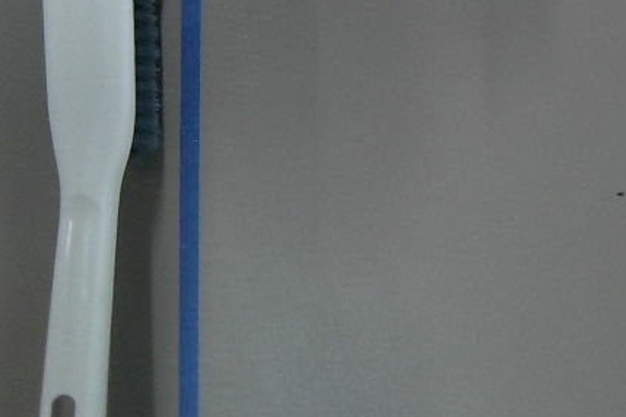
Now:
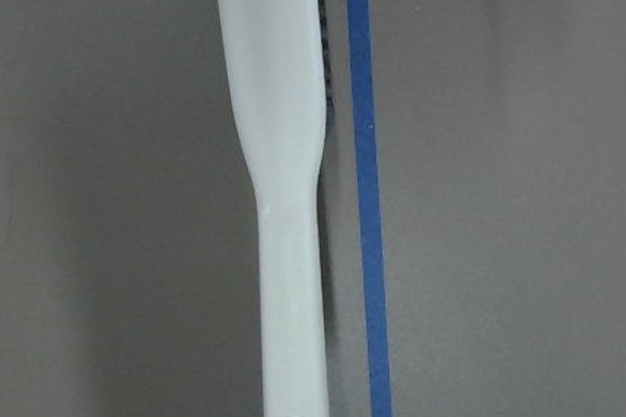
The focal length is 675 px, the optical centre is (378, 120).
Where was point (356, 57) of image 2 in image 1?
[186, 76]
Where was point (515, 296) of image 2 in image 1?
[320, 305]
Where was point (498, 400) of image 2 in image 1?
[298, 402]
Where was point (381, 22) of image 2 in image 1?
[211, 47]
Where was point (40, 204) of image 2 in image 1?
out of view
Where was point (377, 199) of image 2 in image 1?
[197, 207]
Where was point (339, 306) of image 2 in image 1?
[155, 305]
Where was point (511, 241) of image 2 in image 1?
[318, 253]
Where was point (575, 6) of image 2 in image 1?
[386, 45]
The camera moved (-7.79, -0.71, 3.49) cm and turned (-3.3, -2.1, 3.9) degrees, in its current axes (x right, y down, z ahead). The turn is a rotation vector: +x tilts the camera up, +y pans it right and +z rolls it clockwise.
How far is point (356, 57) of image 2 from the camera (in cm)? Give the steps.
Match in image 1: (186, 76)
Lens distortion: small
Without the rotation = (186, 76) rotated by (3.3, 2.1, -3.9) degrees = (208, 50)
Parallax in x = 208 - 356 = -148 px
Pixels from centre = 208 - 378 = -170 px
Depth = (focal length × move right - pixels from centre × move ahead) / parallax = (675 × (-7.79) - (-170) × 3.49) / (-148) = (-5258.25 - (-593.3)) / (-148) = -4664.95 / (-148) = 31.5 cm
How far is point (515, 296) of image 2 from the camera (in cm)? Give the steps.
Match in image 1: (320, 305)
Lens distortion: small
Without the rotation = (320, 305) rotated by (3.3, 2.1, -3.9) degrees = (357, 266)
Parallax in x = 357 - 515 = -158 px
Pixels from centre = 357 - 378 = -21 px
Depth = (focal length × move right - pixels from centre × move ahead) / parallax = (675 × (-7.79) - (-21) × 3.49) / (-158) = (-5258.25 - (-73.29)) / (-158) = -5184.96 / (-158) = 32.8 cm
